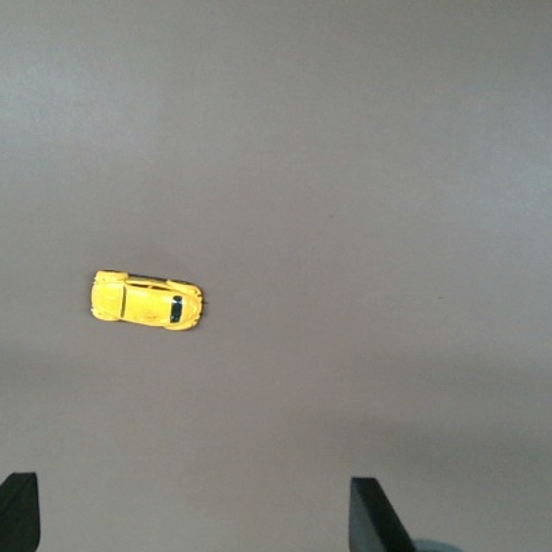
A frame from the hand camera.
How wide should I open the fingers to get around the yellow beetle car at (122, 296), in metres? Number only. 0.046
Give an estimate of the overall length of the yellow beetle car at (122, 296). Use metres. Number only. 0.104
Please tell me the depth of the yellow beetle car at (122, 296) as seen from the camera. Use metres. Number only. 0.491
